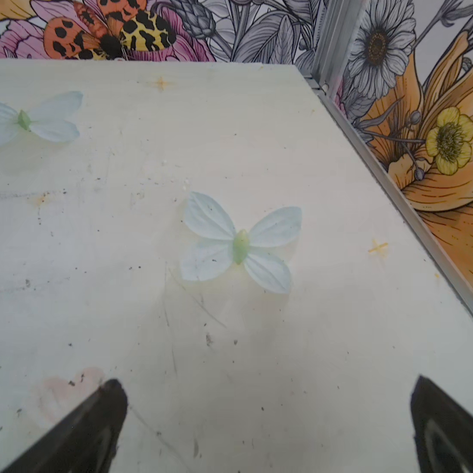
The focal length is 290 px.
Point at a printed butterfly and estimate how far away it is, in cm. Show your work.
Pixel: (127, 28)
Opposite edges: (44, 33), (150, 13)
Size in the image = √((150 - 44)² + (33 - 13)²) = 108 px
Physical size ≈ 12.2 cm
Depth = focal length × physical size / size in the image = 290 × 12.2 / 108 = 32.8 cm
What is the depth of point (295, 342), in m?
0.190
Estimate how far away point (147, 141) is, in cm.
27.8
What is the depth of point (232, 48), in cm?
40.8
